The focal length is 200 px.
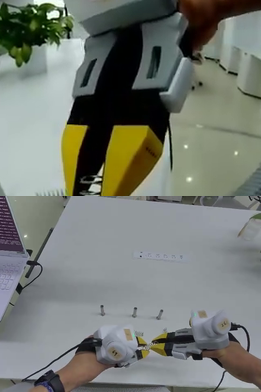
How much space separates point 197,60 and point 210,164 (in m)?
1.70

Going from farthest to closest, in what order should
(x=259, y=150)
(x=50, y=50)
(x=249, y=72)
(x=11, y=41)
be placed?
(x=249, y=72), (x=259, y=150), (x=50, y=50), (x=11, y=41)

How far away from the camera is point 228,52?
13.740 ft

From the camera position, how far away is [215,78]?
3.88 meters

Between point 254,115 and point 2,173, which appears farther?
point 254,115

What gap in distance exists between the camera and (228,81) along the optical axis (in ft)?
12.59

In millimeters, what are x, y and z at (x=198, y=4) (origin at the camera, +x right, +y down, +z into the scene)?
(67, -92, 169)

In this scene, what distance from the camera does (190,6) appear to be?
0.16 meters

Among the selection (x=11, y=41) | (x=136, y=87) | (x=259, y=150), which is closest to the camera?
(x=136, y=87)

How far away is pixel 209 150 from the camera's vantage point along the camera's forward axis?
1707mm

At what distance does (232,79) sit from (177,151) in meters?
3.11

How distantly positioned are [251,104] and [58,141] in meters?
3.35

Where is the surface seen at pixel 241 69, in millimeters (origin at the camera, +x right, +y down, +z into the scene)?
(2023, -622, 3212)

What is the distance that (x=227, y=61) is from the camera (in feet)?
13.97

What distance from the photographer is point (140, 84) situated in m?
0.11

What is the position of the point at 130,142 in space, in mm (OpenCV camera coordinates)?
(0, 21, 95)

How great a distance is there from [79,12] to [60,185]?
0.773 ft

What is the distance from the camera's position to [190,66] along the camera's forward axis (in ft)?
0.38

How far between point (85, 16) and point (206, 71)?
4.57 meters

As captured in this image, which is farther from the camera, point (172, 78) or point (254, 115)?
point (254, 115)

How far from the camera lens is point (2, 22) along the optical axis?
60.5 centimetres

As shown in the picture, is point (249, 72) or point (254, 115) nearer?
point (254, 115)

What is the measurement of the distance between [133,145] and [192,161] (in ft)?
5.35
